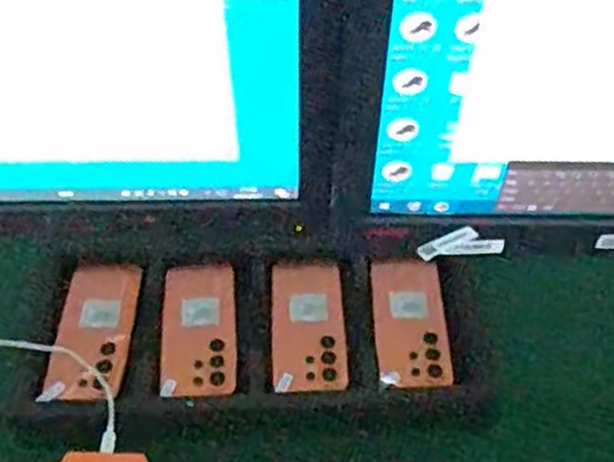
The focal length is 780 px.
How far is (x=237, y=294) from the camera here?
34.95 inches

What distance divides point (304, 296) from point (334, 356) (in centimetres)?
7.7

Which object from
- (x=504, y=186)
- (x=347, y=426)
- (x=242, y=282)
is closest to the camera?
(x=504, y=186)

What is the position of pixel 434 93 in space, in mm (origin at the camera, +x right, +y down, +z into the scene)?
(50, -54, 303)

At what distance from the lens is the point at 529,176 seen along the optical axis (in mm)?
346

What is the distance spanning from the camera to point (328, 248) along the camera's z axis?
2.960ft

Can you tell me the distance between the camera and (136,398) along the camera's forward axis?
77.9 centimetres

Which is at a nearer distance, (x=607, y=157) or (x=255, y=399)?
(x=607, y=157)

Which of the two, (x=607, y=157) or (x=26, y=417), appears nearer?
(x=607, y=157)

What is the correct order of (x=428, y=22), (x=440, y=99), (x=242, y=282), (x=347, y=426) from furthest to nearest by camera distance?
1. (x=242, y=282)
2. (x=347, y=426)
3. (x=440, y=99)
4. (x=428, y=22)

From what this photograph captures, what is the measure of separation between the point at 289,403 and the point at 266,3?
1.922 feet

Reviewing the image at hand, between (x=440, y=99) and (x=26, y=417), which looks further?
(x=26, y=417)

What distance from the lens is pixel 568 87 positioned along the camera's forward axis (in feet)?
1.040

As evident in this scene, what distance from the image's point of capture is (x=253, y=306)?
87.7 cm

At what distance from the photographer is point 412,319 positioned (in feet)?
2.850

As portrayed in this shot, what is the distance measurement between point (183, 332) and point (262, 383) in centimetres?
10.6

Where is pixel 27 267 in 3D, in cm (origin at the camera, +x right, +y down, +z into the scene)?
(-29.5, 3.8, 83.2)

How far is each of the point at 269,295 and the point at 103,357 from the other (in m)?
0.190

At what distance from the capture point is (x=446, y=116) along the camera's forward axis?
0.312 meters

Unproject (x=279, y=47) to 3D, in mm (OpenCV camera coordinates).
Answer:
(-10, -69, 292)

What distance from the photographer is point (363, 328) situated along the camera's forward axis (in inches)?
33.98

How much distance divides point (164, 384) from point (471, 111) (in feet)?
1.901

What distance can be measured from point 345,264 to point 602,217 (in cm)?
55.1
